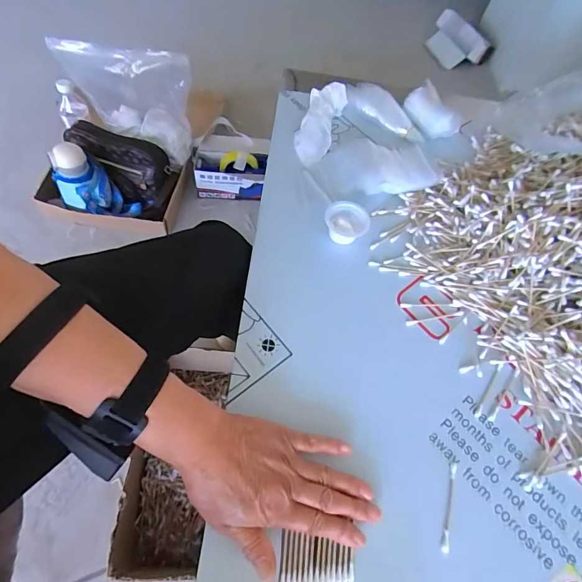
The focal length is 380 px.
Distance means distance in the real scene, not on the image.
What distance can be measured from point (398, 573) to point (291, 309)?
0.263 meters

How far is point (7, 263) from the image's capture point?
0.787ft

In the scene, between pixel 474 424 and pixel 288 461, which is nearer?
pixel 288 461

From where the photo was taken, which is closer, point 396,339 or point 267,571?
point 267,571

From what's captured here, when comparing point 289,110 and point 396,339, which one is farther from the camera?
point 289,110

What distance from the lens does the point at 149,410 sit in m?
0.278

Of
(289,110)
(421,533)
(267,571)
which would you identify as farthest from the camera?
(289,110)

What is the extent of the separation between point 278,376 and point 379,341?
0.119 metres

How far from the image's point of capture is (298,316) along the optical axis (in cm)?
43.8

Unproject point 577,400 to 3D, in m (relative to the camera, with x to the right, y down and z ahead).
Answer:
(0.291, 0.111, 0.387)

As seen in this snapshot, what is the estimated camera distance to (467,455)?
370 mm

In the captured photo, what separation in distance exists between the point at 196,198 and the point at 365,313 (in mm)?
766

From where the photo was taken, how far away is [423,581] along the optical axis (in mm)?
316

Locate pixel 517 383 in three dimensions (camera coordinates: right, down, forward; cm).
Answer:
(24.0, 9.9, 40.4)

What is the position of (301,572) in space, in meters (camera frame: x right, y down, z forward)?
(0.008, 0.230, 0.310)

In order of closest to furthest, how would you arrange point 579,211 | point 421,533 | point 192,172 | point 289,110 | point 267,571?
point 267,571
point 421,533
point 579,211
point 289,110
point 192,172

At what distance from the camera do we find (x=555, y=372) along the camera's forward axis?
0.391 m

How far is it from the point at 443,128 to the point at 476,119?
7.5 centimetres

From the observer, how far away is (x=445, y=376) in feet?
1.332

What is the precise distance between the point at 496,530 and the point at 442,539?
2.12 inches

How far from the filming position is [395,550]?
327mm

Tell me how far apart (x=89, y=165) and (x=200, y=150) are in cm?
28.1

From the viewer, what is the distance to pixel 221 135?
1.098 m
